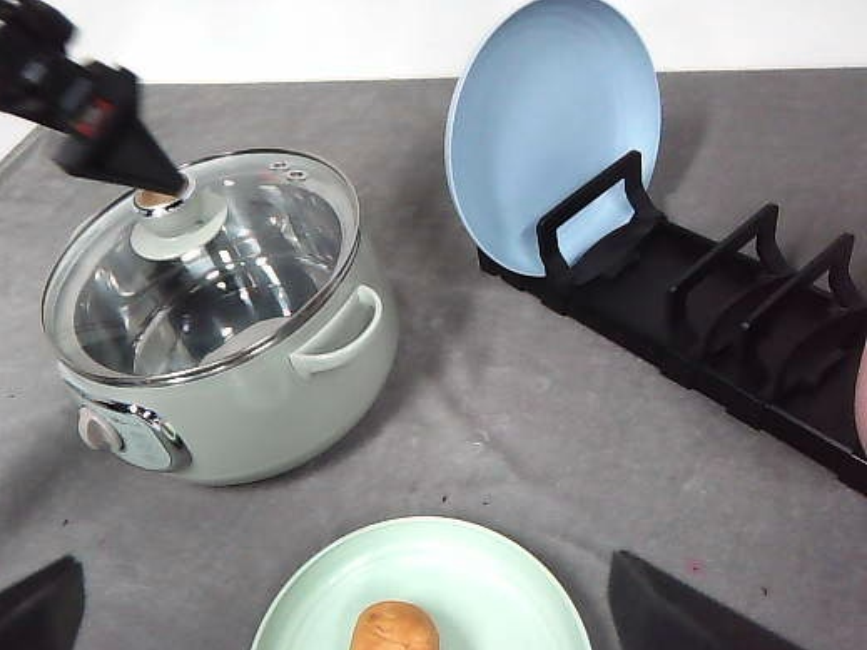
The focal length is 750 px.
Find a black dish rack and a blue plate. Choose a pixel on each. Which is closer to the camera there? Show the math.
Black dish rack: pixel (742, 328), depth ≈ 45.6 cm
Blue plate: pixel (557, 94), depth ≈ 57.3 cm
Comparison: 45.6 < 57.3
Closer to the camera: black dish rack
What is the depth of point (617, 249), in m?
0.598
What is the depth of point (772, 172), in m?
0.632
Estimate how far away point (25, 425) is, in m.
0.681
